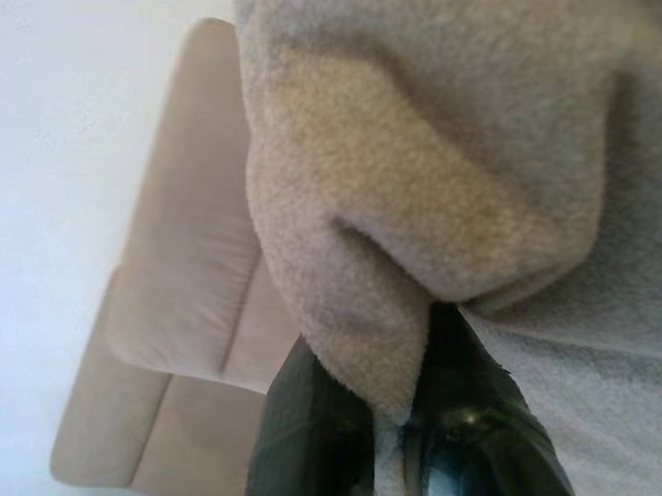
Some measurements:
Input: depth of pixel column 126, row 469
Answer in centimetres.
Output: In this image, the depth of pixel column 126, row 469 is roughly 104.9 centimetres.
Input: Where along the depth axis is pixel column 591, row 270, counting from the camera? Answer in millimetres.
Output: Pixel column 591, row 270 has a depth from the camera of 64 millimetres.
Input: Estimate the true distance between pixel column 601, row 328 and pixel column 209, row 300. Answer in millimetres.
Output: Between pixel column 601, row 328 and pixel column 209, row 300, the distance is 665 millimetres.
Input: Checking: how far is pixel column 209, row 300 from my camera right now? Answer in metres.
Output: Pixel column 209, row 300 is at a depth of 0.683 metres.
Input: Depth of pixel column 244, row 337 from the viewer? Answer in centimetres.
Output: Pixel column 244, row 337 appears at a camera distance of 71.4 centimetres.
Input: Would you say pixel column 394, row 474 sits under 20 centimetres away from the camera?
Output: yes
